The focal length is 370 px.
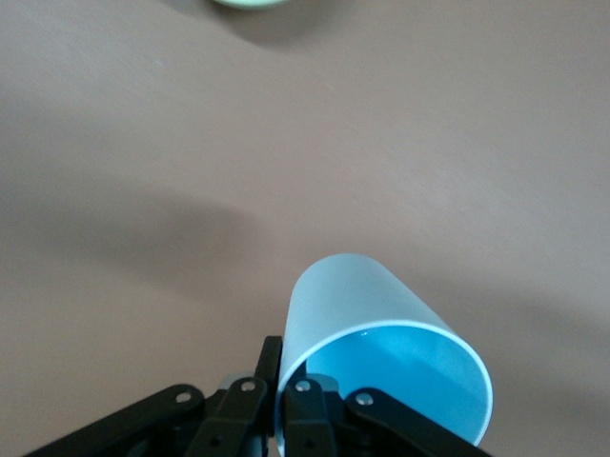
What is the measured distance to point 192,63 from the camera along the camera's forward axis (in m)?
0.30

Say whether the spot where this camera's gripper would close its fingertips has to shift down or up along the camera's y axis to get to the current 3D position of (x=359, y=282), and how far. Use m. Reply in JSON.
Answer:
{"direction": "up", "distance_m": 0.041}

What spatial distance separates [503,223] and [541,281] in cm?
8.2

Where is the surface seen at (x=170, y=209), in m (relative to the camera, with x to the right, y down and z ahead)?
(-0.122, -0.020, 0.327)

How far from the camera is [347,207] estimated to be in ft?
1.14

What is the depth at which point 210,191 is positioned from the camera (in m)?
0.33

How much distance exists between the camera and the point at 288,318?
16.9cm

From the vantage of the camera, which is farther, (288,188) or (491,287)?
(491,287)

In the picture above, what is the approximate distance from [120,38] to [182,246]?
0.18m

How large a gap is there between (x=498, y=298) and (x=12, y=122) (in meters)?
0.48

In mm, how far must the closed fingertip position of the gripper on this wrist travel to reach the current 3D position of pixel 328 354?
43

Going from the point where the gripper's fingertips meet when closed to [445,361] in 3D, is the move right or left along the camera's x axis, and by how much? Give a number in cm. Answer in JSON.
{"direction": "right", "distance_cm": 6.7}

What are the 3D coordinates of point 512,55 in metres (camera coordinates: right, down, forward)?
(0.188, -0.163, 0.337)

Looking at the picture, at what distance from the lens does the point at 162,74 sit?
304 mm

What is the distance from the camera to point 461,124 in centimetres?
34.4

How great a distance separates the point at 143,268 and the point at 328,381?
0.25 metres

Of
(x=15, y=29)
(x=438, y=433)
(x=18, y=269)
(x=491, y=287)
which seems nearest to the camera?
(x=438, y=433)

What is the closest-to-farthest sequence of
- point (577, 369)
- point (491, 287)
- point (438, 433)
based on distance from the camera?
point (438, 433) → point (491, 287) → point (577, 369)

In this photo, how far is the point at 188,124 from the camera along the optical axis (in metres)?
0.31

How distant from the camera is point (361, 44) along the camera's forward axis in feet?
1.04

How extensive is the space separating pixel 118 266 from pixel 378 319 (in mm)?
287

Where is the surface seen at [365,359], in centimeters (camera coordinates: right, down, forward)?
(3.1, 6.8, 19.8)

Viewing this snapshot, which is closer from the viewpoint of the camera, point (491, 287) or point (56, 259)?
point (56, 259)

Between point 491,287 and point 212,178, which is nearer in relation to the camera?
point 212,178

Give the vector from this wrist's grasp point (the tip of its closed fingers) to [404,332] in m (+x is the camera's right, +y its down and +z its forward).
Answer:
(0.059, -0.011, 0.022)

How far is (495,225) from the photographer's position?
0.37 m

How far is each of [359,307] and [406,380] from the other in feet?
0.21
